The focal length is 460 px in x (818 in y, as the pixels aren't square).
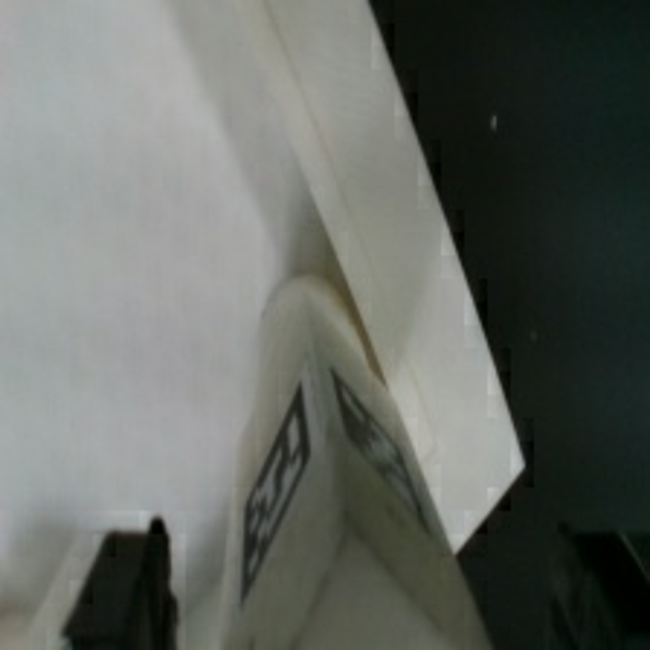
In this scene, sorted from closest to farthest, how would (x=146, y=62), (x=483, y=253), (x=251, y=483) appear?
(x=251, y=483) → (x=146, y=62) → (x=483, y=253)

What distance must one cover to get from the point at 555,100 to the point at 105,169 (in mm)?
141

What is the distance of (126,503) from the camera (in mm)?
149

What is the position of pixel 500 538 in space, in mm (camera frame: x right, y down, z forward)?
(64, 46, 173)

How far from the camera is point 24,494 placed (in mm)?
144

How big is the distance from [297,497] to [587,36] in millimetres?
135

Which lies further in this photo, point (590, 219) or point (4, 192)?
point (590, 219)

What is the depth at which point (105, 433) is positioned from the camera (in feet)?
0.475

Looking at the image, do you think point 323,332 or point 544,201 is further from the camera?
point 544,201

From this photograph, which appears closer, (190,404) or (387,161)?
(387,161)

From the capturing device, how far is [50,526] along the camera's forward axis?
0.482ft

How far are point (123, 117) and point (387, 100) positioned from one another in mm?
76

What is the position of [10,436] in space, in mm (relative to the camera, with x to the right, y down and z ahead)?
(-98, 20, 141)

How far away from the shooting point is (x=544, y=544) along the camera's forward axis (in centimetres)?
17.6

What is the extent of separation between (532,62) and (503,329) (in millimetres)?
50

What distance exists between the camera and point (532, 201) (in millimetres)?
155

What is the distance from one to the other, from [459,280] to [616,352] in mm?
82

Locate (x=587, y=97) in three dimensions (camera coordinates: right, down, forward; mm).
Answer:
(85, -41, 152)

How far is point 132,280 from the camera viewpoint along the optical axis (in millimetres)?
139

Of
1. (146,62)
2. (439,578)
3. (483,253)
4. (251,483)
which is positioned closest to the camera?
(439,578)

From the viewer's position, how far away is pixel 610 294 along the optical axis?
6.45 inches

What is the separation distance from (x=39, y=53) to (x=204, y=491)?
87 mm

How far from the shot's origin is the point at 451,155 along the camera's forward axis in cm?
14.9
